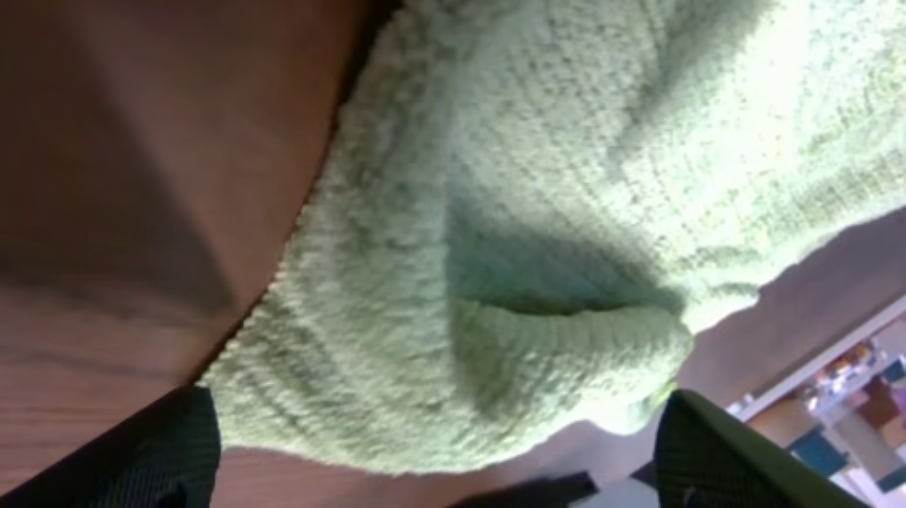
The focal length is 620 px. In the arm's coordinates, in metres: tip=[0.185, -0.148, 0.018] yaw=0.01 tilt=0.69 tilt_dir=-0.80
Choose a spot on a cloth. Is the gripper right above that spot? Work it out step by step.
Cloth: at (699, 61)
Spot straight below the gripper: (357, 301)
Offset right in the image ~ 0.073 m
Offset up in the image ~ 0.021 m
Image right, in the arm's axes = (cos(yaw), sin(yaw)) = (cos(0.01), sin(0.01)) = (1.000, 0.010)
Image up, in the arm's axes = (-sin(yaw), cos(yaw)) = (-0.010, 1.000)
Move = offset right * image right + offset up * image up = 0.073 * (1.000, 0.010) + 0.021 * (-0.010, 1.000) = (0.073, 0.022) m
New position = tip + move = (0.185, -0.148) + (0.073, 0.022) = (0.258, -0.126) m
Distance to move = sqrt(0.073**2 + 0.022**2) = 0.076 m
Lined up (within 0.02 m)? 0.076 >= 0.02, so no
